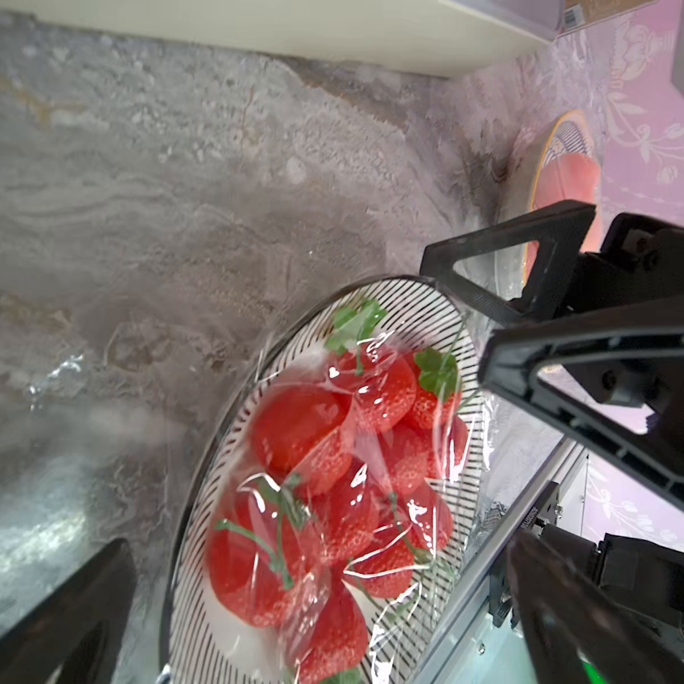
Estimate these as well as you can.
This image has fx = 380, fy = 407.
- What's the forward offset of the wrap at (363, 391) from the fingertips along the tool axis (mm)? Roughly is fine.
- 69 millimeters
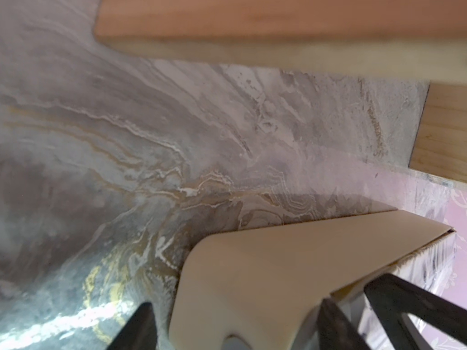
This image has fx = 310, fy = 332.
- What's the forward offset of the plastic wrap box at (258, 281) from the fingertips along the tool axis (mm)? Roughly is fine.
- 16 millimeters
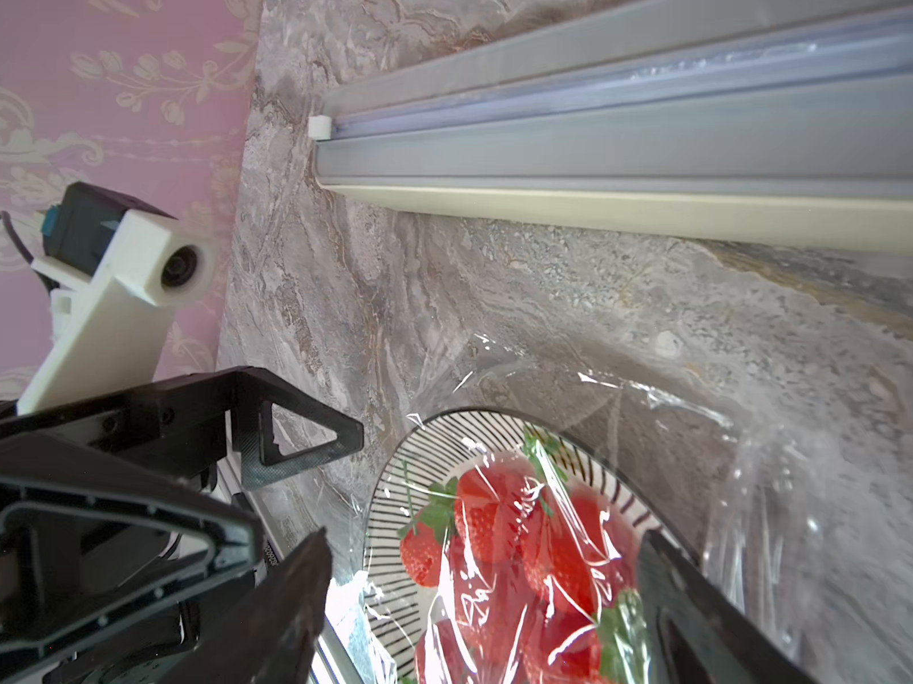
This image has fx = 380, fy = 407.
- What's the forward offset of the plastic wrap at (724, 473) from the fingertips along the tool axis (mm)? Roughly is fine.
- 46 millimeters
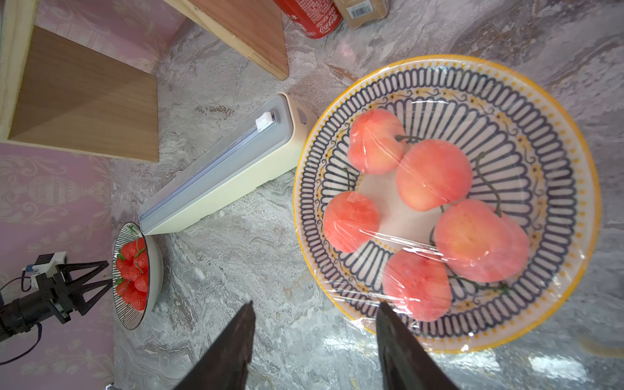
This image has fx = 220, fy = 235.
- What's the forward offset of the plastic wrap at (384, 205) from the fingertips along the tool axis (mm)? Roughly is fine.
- 120 millimeters
